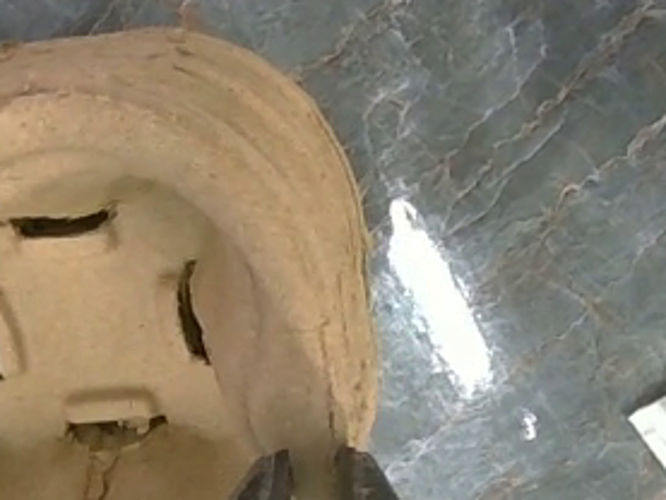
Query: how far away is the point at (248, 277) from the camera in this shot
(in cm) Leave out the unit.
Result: 14.8
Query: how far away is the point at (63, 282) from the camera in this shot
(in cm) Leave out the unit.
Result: 18.9
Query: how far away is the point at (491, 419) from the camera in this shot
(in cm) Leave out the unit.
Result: 25.4
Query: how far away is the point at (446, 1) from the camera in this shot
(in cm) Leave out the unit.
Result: 21.9
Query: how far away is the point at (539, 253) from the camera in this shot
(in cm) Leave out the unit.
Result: 23.7
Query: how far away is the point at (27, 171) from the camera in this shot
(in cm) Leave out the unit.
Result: 14.0
